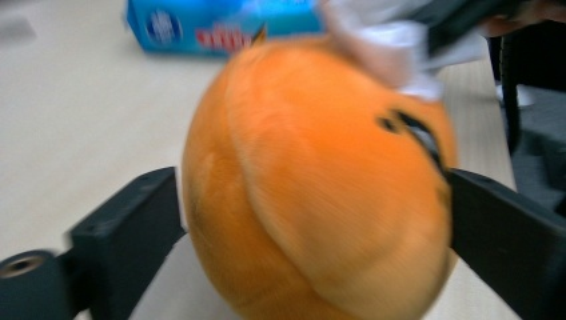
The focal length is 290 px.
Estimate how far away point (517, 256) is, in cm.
6.5
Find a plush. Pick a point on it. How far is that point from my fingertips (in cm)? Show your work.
Where the fingertips would meet: at (295, 147), depth ≈ 10.8 cm
Plush: at (314, 180), depth ≈ 7.1 cm
Forward = object depth - fingertip depth = 7.1 - 10.8 = -3.7 cm
Right of the fingertips ≈ 0.3 cm
Down from the fingertips ≈ 1.0 cm
Straight-line distance = √(forward² + right² + down²) = √((-3.7)² + 0.3² + 1.0²) = 3.8 cm
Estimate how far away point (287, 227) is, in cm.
6.5
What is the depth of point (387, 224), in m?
0.073
